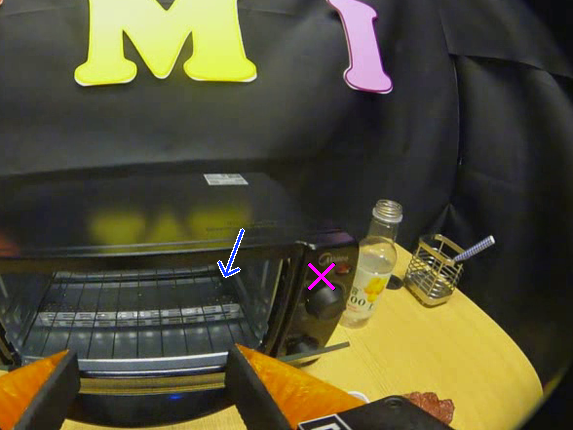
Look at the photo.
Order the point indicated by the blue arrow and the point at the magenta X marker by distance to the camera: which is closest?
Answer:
the point at the magenta X marker
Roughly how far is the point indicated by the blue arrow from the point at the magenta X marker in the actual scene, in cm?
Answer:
about 19.6 centimeters
